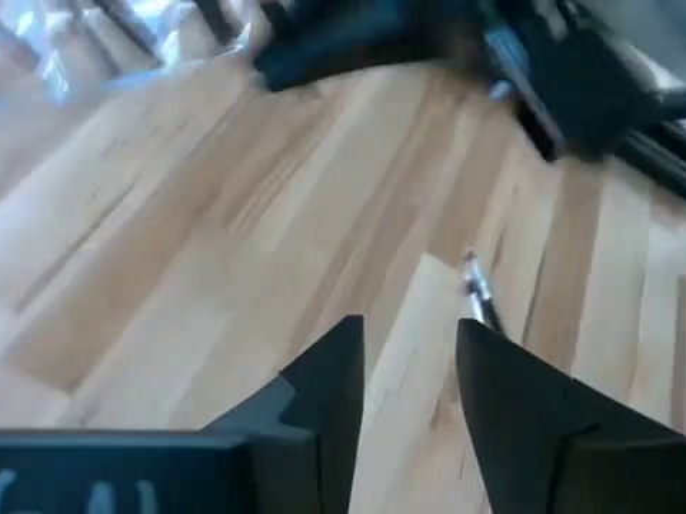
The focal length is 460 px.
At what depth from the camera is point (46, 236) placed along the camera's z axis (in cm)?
25.7

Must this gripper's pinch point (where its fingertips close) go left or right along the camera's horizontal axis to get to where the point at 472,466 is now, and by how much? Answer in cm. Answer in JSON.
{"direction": "right", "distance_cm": 6.0}

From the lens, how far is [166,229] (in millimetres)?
278

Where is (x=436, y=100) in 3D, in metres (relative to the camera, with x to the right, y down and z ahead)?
(0.080, -0.133, 0.391)

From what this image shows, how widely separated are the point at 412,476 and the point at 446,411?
0.144ft

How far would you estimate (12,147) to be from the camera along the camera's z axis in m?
0.271

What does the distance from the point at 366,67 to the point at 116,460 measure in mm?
165

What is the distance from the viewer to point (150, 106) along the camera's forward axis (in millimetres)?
307

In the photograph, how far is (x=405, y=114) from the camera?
372mm

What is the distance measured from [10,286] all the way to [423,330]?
0.229m

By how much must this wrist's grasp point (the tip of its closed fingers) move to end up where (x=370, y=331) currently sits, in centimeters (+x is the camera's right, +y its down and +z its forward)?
(0.0, 2.7, 18.2)

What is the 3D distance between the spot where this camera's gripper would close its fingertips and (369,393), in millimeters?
177

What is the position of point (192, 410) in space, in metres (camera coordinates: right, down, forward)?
(-0.077, 0.079, 0.244)

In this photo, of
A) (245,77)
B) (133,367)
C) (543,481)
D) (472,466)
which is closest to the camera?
(543,481)

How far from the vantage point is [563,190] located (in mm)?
396

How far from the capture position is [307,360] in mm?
80

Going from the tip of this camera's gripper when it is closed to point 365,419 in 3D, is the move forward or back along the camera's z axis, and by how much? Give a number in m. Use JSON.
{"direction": "forward", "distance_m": 0.159}

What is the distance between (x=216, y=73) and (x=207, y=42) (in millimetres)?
25

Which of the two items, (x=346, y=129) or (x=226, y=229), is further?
(x=346, y=129)

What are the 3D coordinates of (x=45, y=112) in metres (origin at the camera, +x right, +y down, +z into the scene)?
(-0.175, -0.085, 0.285)

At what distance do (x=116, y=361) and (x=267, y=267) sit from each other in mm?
95

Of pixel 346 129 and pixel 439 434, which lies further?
pixel 346 129

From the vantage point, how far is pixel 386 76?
38.5 centimetres

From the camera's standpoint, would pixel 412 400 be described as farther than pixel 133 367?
Yes

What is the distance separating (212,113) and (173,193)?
0.222ft

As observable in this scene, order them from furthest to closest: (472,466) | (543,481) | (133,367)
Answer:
(472,466) > (133,367) > (543,481)

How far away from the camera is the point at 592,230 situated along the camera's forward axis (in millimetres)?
386
